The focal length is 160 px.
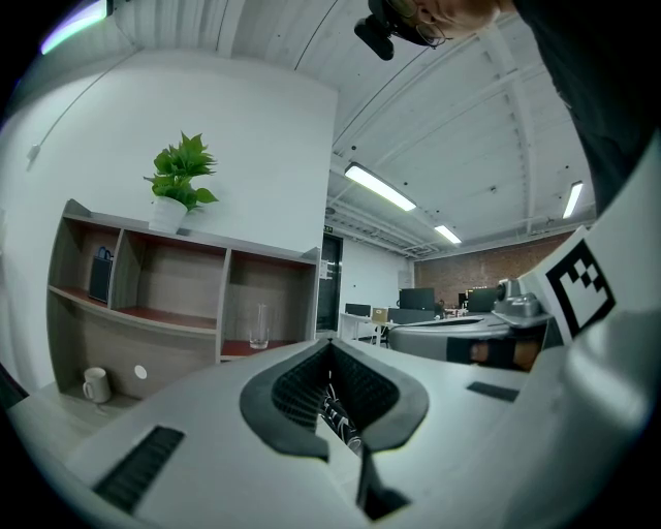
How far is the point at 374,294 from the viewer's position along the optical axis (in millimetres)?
4268

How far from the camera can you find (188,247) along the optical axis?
0.347 meters

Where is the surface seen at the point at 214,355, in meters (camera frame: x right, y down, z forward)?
(-0.364, 0.289, 0.380)

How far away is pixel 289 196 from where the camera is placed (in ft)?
1.948

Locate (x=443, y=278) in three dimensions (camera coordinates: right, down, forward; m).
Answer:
(3.611, 0.463, 4.326)

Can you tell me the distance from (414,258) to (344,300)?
3.099 metres

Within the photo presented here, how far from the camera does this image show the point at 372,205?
2768 millimetres

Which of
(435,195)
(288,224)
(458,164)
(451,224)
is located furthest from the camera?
(451,224)

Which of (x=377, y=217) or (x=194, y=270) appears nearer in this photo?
(x=194, y=270)

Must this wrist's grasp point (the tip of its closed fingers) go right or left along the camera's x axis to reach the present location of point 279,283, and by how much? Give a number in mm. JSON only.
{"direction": "left", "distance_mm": 187}

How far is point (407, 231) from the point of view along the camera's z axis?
3646mm

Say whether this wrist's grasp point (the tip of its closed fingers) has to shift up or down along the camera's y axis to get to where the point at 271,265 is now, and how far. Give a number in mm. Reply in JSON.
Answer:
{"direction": "up", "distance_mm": 50}

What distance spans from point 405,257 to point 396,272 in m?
0.724

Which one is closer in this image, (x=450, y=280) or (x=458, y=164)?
(x=458, y=164)

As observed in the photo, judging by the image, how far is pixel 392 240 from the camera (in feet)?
13.828

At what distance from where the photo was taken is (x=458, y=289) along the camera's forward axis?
389.4cm

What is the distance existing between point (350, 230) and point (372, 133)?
2407 millimetres

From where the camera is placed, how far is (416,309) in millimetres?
2173

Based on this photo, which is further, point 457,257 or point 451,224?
point 457,257

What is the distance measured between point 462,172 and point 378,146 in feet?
4.244

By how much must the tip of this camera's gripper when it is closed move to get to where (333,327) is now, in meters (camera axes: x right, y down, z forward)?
(0.058, 1.508, 3.578)

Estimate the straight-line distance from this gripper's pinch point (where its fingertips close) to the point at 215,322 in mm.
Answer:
432

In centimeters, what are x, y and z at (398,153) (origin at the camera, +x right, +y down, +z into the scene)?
(84.3, -137.8, 161.0)

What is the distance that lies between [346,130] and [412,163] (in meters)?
0.979

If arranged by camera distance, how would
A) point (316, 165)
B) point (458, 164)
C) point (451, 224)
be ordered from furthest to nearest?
point (451, 224), point (458, 164), point (316, 165)

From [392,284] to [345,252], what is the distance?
1948mm

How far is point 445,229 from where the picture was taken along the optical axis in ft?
8.859
